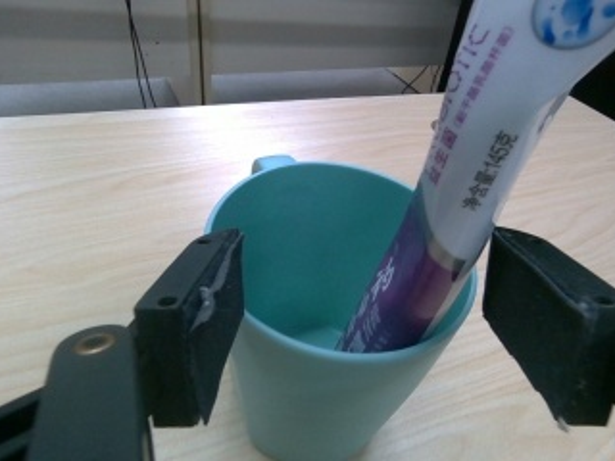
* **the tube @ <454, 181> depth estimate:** 8cm
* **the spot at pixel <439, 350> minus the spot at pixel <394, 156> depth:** -26cm
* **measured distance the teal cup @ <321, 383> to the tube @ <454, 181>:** 7cm
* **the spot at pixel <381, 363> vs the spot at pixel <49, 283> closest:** the spot at pixel <381, 363>
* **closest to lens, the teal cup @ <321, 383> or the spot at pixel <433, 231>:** the spot at pixel <433, 231>
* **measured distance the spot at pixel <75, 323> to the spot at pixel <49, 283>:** 3cm
